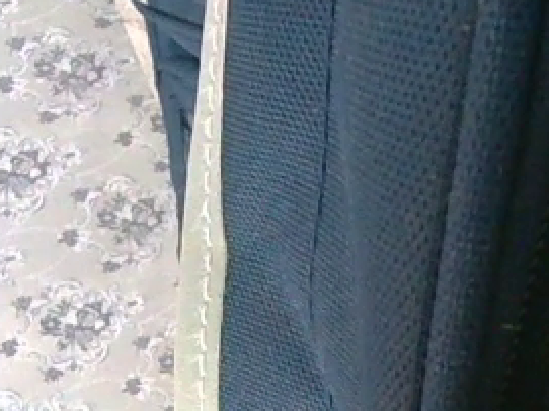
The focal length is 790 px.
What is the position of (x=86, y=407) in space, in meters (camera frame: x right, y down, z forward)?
(-0.132, 0.144, 0.578)

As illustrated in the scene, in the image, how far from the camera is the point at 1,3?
24.39 inches

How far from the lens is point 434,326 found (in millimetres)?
66

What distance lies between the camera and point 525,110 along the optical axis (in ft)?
0.197

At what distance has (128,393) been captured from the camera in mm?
590

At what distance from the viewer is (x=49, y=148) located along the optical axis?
609mm

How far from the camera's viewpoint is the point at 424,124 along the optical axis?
0.065 m

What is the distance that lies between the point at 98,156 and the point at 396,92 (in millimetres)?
571

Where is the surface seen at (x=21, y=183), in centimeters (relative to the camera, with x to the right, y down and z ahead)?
(-17.4, -1.4, 59.7)

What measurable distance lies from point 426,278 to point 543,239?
0.036 feet

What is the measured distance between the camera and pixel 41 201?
1.965 ft

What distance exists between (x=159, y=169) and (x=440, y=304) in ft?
1.903

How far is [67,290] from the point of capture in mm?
591

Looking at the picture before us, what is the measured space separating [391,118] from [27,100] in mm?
576

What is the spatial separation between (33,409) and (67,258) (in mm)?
108

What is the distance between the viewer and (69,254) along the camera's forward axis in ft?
1.960

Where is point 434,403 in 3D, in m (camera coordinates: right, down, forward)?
(0.014, 0.017, 0.067)
